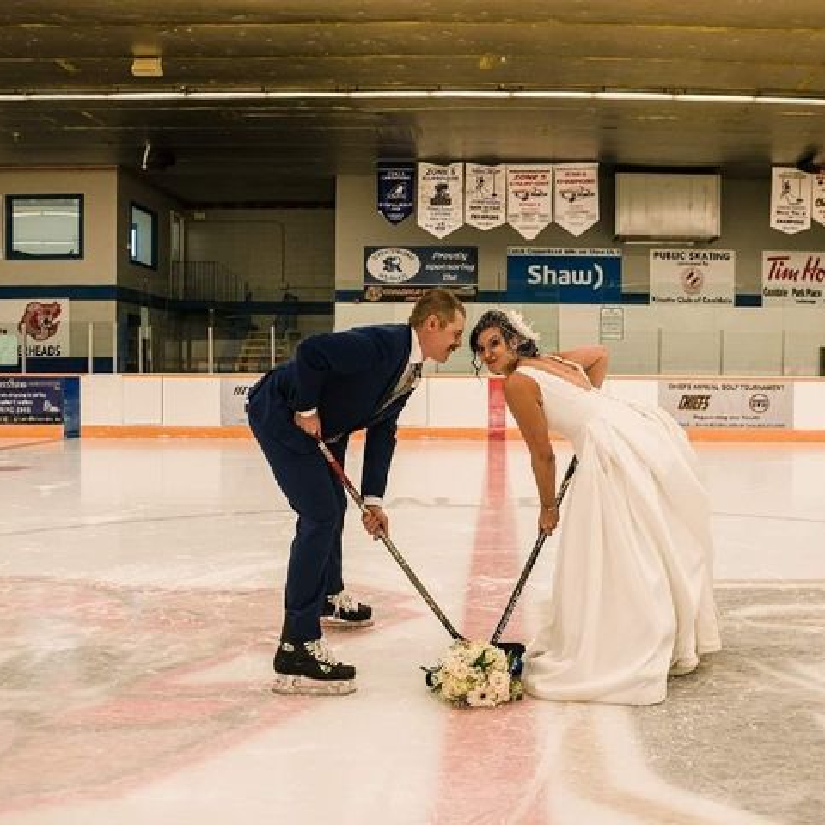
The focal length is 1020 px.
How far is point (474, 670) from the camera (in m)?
3.027
